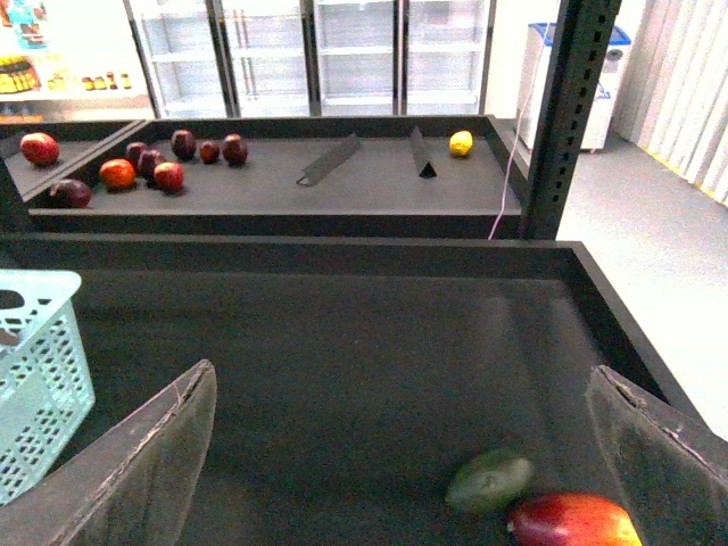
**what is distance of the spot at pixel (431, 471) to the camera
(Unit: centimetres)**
About 51 centimetres.

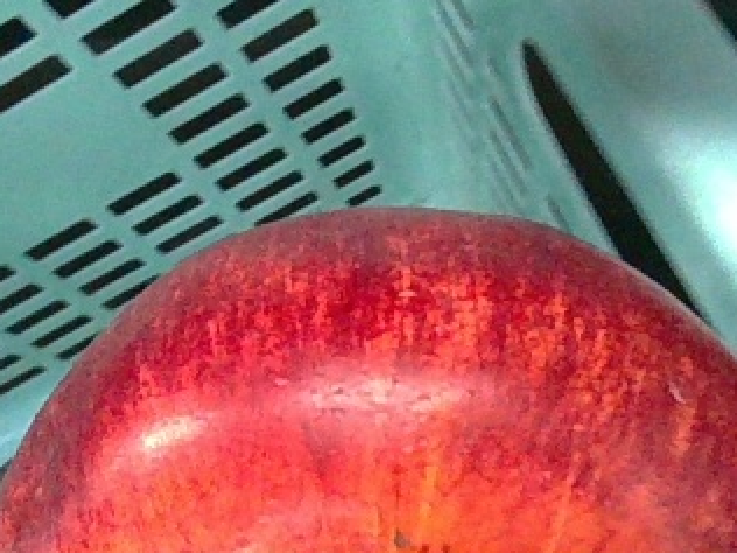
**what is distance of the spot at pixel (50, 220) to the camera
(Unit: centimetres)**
About 26 centimetres.

